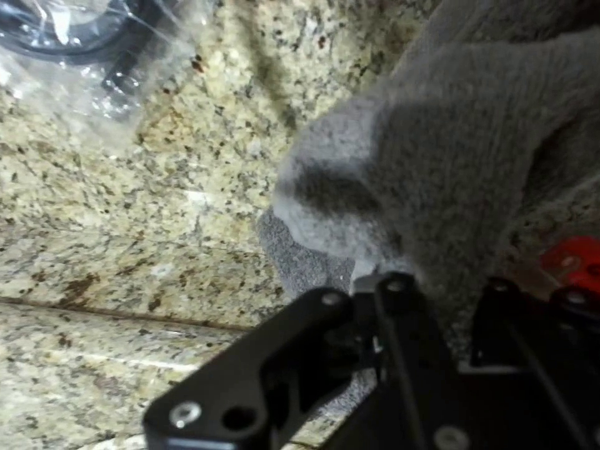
[request] Check if the grey cloth at column 457, row 144 is closer to camera than pixel column 32, row 76. (yes/no)
[reply] Yes.
[request] Find the depth of pixel column 215, row 27. Roughly is fine. Spell it out.
[reply] Twenty-six centimetres.
[request] So how much further back is pixel column 111, row 207 than pixel column 409, row 285, then? Roughly is fine. Spell it out.
[reply] Twenty-three centimetres.
[request] What depth would a depth sensor at the camera report for pixel column 399, row 88? Roughly is fine. Spell it out.
[reply] Thirteen centimetres.
[request] Let me check the distance from the grey cloth at column 457, row 144 to pixel column 399, row 88. Roughly is fine. Spell it out.
[reply] Two centimetres.
[request] I'd like the distance from the camera to pixel column 129, row 380. Roughly is fine. Spell it out.
[reply] Twenty-nine centimetres.
